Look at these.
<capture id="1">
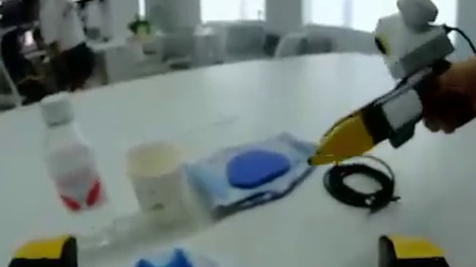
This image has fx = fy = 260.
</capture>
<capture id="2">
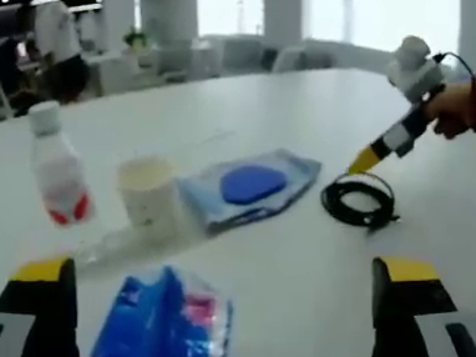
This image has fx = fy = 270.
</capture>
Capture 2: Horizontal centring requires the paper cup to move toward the right.
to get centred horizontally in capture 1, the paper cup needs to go right.
